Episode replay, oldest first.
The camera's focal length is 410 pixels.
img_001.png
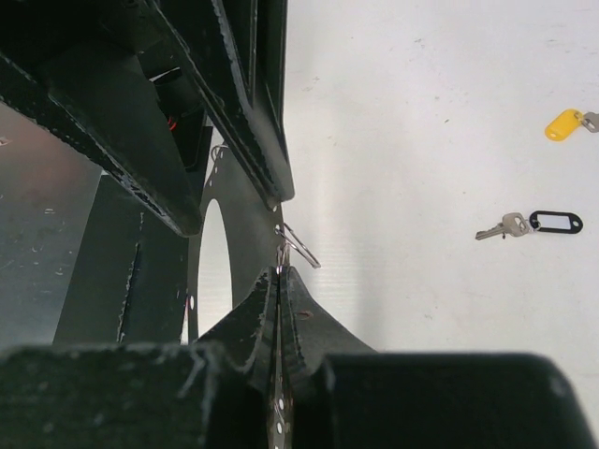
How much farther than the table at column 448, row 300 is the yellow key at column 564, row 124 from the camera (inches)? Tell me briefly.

Around 3.0 in, I think.

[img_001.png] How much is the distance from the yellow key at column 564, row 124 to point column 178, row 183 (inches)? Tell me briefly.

18.2 in

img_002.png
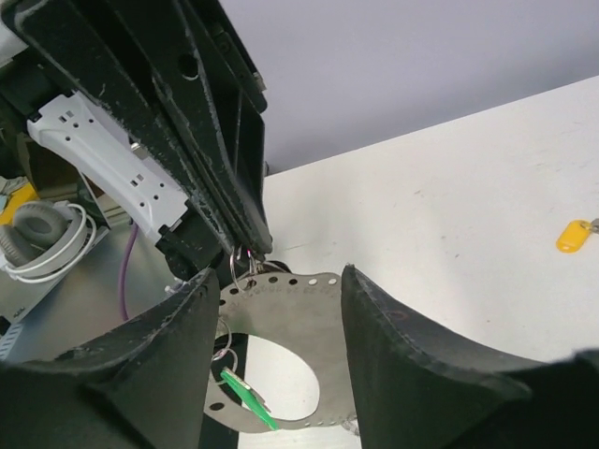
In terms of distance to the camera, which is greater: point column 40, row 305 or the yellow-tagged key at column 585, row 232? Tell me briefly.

Point column 40, row 305 is the more distant one.

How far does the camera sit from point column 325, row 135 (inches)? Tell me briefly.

30.1 in from the camera.

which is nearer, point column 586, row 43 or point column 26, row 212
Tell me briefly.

The closer one is point column 586, row 43.

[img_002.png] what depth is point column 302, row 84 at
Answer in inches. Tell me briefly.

The camera is 27.8 in from point column 302, row 84.

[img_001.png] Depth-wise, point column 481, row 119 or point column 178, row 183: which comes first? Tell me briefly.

It's point column 178, row 183.

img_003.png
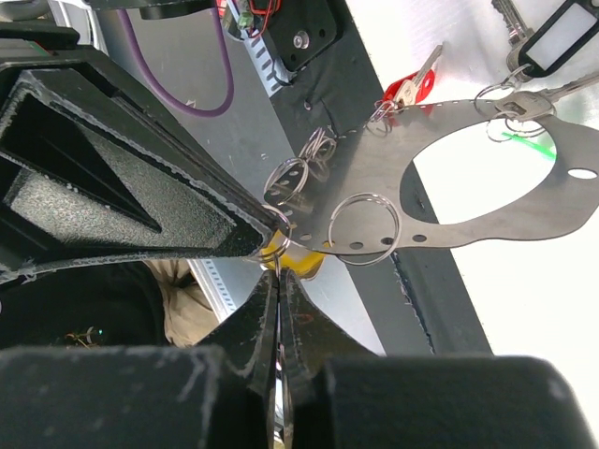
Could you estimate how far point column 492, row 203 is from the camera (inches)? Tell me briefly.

11.1 in from the camera.

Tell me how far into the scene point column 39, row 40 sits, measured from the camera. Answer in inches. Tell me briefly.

Depth: 4.7 in.

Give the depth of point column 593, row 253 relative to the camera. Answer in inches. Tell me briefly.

I'd say 9.7 in.

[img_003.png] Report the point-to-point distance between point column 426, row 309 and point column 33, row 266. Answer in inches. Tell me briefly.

I'd say 12.6 in.

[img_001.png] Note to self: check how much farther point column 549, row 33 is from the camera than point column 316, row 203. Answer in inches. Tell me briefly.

by 3.5 in

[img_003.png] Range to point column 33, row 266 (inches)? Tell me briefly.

About 5.1 in from the camera.

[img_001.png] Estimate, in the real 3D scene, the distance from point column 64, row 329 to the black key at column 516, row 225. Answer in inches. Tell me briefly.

Around 18.0 in, point to point.

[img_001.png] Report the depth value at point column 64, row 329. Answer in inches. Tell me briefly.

About 15.1 in from the camera.

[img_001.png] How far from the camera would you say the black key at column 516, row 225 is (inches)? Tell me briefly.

It's roughly 15.9 in from the lens.

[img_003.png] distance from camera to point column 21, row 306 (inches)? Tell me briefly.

Around 33.5 in.

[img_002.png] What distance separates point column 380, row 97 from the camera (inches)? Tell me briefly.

Looks like 28.2 in.

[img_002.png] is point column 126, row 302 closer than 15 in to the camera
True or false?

false

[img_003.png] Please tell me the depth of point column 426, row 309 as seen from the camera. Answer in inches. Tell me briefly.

The camera is 14.6 in from point column 426, row 309.

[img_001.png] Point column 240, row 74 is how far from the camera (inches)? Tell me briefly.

Somewhere near 4.8 in.

